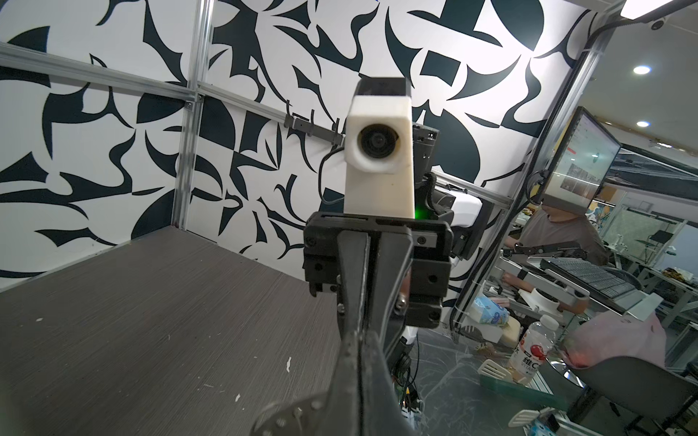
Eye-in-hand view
Where along the depth axis is pixel (592, 127), counting from the camera in cm? Roughly is fine. Reply in plain English.
The camera is 55cm from pixel (592, 127).

Quick one: depth of pixel (589, 374) in cm? Roughly is fine. Reply in plain English.
The camera is 104cm from pixel (589, 374).

is pixel (297, 82) behind pixel (163, 304) depth-wise
Reply YES or NO.
YES

What is the distance between the camera and pixel (197, 296) in cm? Roughly is fine. Reply in plain English.
About 61cm from the camera.

